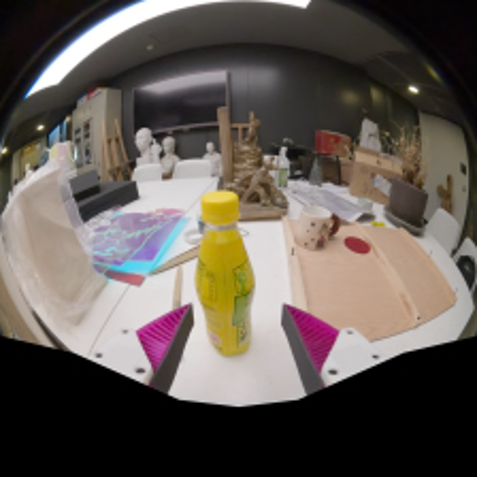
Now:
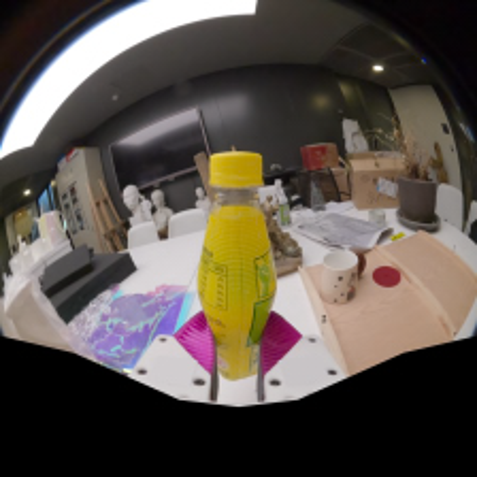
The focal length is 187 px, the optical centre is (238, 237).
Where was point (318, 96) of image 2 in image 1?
[347, 92]
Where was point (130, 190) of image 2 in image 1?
[144, 133]
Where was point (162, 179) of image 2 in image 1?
[177, 128]
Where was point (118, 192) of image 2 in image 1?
[131, 133]
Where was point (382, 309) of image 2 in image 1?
[345, 265]
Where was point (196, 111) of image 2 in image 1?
[225, 74]
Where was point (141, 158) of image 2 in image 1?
[161, 105]
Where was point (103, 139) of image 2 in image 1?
[128, 83]
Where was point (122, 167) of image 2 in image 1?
[140, 110]
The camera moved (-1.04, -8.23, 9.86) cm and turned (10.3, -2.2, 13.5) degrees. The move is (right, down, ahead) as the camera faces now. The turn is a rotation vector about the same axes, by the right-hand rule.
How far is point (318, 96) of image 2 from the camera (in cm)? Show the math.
Match in image 1: (347, 92)
Lens distortion: too large to triangulate
Depth by eye: about 199.9 cm
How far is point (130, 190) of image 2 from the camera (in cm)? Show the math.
Match in image 1: (144, 133)
Lens distortion: too large to triangulate
Depth by eye: about 215.1 cm
